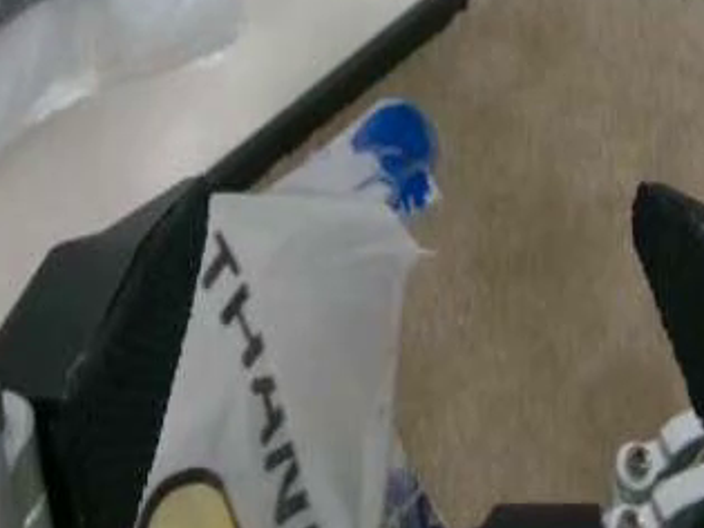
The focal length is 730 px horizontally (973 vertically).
Estimate how far from the lens the spot at pixel (541,278) is.
a) 1404 mm
b) 721 mm
=> b
Any idea how far the spot at pixel (546,271) is from the spot at pixel (541,278)? A rough figure will do.
=> 8 mm
I'd like the distance from the camera to the spot at pixel (557,354).
a) 1204 mm
b) 3708 mm
c) 686 mm
d) 2113 mm
=> c
Tell me the distance from the camera to the spot at pixel (481,74).
a) 826 mm
b) 419 mm
c) 212 mm
d) 108 mm
=> a
From the camera, how far is the spot at pixel (546,271)?
a) 725 mm
b) 2025 mm
c) 1211 mm
=> a
